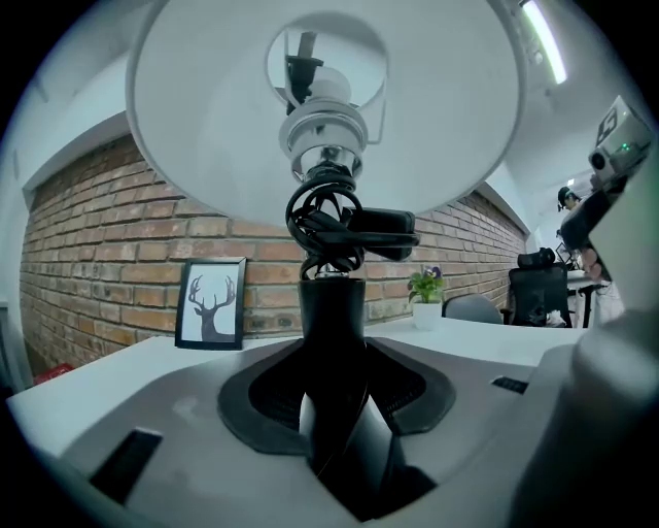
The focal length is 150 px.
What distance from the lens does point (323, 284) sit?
8.2cm

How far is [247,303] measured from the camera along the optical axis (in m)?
0.335

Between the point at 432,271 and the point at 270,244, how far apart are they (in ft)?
1.321

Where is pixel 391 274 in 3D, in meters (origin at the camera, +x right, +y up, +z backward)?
(0.191, -0.035, -0.471)

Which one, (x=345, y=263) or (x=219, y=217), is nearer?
(x=345, y=263)

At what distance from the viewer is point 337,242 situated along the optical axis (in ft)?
0.274

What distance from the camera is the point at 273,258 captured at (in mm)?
369

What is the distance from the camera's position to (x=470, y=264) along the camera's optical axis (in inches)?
25.54

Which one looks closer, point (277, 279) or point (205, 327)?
point (205, 327)

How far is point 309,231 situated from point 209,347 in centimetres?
32.7

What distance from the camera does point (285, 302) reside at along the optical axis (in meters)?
0.364

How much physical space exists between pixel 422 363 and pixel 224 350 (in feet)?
1.094

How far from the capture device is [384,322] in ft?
1.443

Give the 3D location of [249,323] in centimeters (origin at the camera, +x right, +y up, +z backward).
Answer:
(-19.2, -14.0, -33.0)

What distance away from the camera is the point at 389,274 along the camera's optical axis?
0.468 meters

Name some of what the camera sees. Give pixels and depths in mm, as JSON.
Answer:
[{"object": "lamp stem", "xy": [333, 308], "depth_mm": 82}]

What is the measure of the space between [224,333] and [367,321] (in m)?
0.355

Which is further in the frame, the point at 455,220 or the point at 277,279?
the point at 455,220
